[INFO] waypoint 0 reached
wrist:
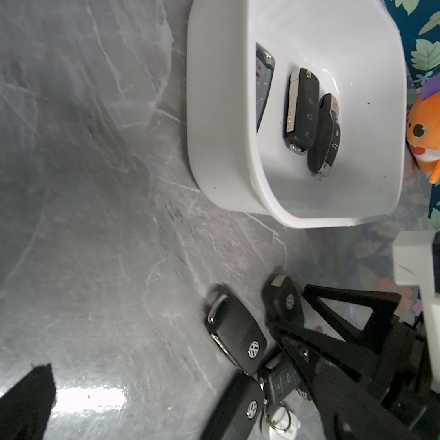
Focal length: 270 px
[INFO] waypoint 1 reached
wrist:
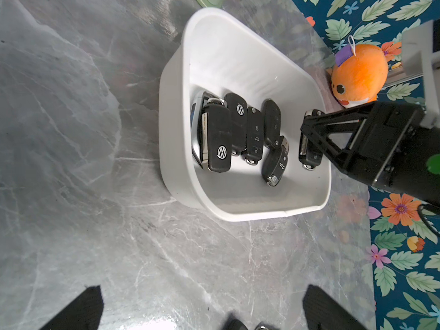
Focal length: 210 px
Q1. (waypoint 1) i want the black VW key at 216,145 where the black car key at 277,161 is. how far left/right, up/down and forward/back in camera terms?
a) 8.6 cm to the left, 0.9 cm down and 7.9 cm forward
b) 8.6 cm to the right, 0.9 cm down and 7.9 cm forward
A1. b

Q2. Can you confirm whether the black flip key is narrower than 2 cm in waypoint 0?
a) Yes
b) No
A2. b

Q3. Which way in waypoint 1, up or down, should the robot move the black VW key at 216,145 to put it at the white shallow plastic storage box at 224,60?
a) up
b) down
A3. a

